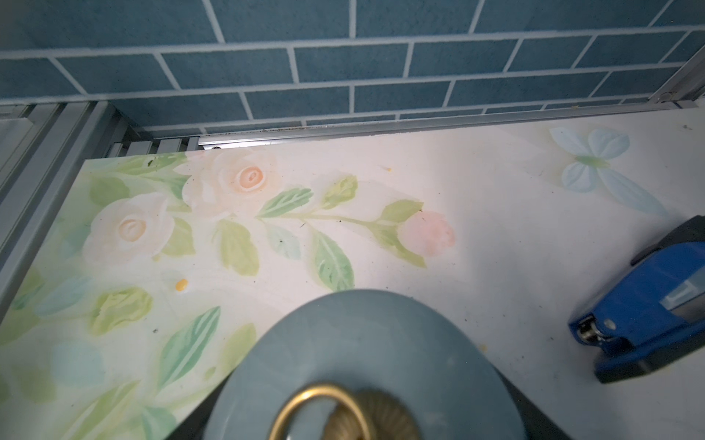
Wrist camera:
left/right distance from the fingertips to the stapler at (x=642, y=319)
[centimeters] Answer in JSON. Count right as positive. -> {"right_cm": 17.0}
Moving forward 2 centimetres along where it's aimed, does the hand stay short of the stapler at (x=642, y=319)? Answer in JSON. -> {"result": true}
